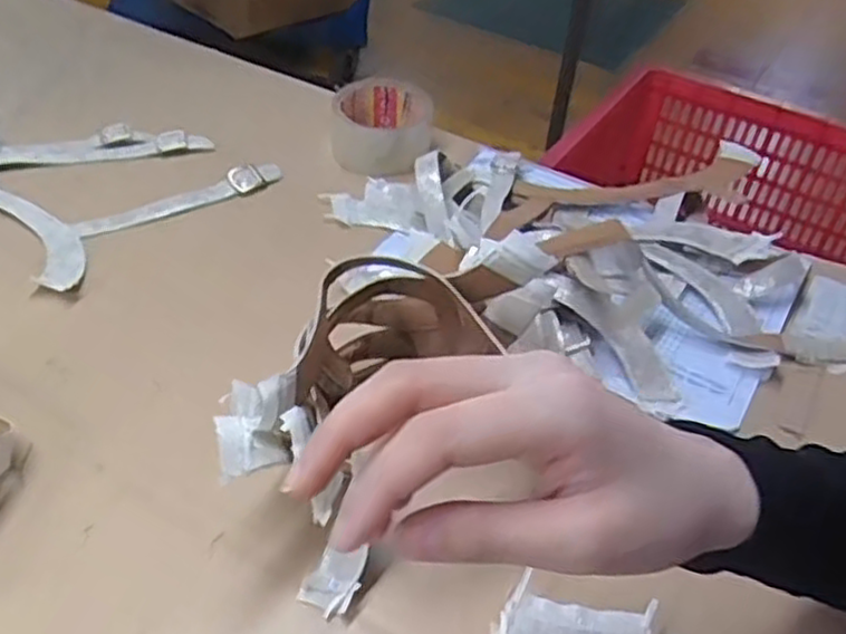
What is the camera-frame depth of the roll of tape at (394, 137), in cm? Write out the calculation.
Edge pixels: (331, 127), (432, 127)
Physical size parallel to the image plane ≈ 9.3 cm
Apparent size = 432 − 331 = 101 px
Focal length ≈ 810 px
Depth = focal length × physical size ÷ apparent size = 810 × 9.3 ÷ 101 = 74.6 cm
